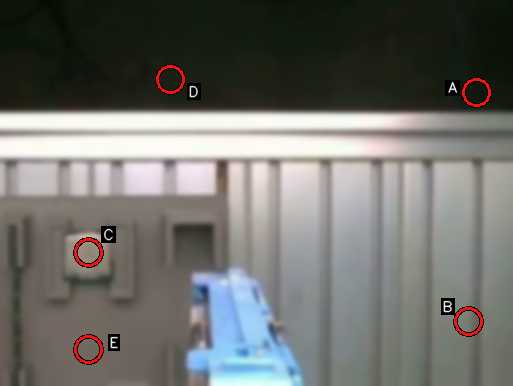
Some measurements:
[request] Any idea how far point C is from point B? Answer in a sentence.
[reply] I'd say 297mm.
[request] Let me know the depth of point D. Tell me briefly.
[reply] 1313mm or so.
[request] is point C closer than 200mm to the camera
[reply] No.
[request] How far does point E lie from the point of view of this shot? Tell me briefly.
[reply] Roughly 491mm.
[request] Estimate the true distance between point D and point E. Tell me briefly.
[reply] Approximately 892mm.
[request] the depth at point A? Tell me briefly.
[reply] 1404mm from the camera.
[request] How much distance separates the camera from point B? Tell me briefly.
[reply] 540mm, roughly.
